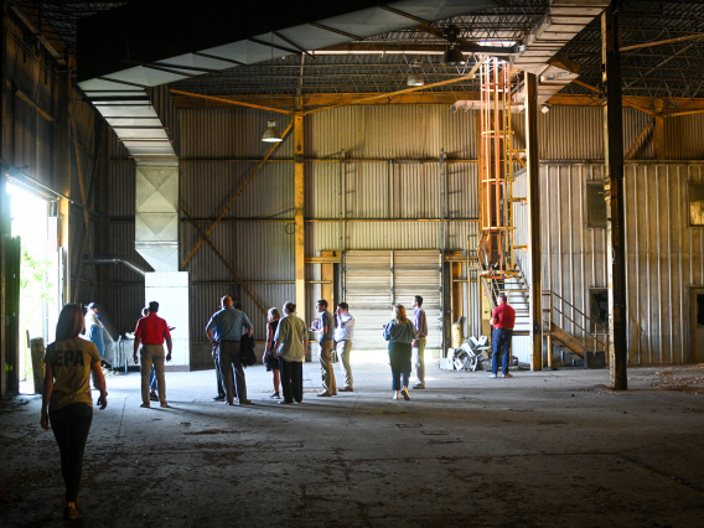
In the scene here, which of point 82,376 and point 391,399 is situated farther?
point 391,399

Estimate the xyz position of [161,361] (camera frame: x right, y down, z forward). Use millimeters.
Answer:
(-3422, 1750, 12479)

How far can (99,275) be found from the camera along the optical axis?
944 inches

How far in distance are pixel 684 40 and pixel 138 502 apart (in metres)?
20.4

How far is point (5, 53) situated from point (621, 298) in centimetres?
1348

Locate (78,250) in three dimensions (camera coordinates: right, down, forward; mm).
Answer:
(-8474, -404, 21530)

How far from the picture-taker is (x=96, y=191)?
23.5 metres

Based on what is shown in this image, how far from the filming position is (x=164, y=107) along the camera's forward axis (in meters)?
18.0

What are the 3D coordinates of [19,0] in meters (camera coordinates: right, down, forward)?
(-7.37, -5.83, 15.38)

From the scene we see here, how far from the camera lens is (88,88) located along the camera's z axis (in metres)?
14.0

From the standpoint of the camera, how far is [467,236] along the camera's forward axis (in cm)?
2490

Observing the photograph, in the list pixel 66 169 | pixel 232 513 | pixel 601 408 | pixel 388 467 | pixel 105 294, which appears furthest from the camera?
pixel 105 294

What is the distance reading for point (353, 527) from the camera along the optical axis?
542cm

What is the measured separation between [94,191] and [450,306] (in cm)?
1291

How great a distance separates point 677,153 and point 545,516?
77.6 ft

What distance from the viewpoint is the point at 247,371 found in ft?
69.9

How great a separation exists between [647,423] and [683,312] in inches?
525

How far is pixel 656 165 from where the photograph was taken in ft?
71.3

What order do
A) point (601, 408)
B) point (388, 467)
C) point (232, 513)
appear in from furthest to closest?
point (601, 408), point (388, 467), point (232, 513)

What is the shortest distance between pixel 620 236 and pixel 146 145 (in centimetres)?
1249

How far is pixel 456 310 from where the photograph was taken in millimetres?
24980

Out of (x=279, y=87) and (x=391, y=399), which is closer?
(x=391, y=399)
